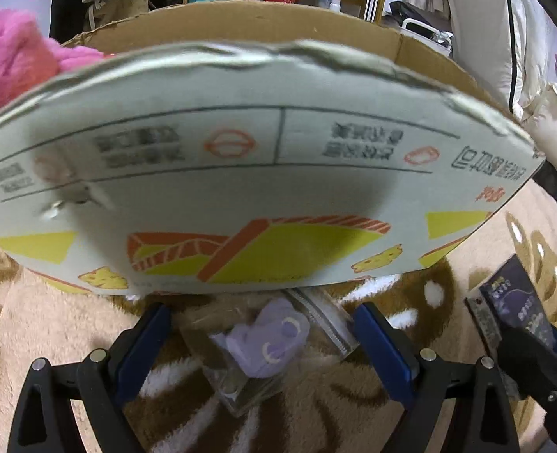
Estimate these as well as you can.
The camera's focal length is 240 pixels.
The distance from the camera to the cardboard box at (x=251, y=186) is 2 in.
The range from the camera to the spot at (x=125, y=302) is 4 in.
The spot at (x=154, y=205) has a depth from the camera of 2 in.
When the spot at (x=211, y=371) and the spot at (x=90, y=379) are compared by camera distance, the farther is the spot at (x=211, y=371).
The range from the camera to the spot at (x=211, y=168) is 2 in.
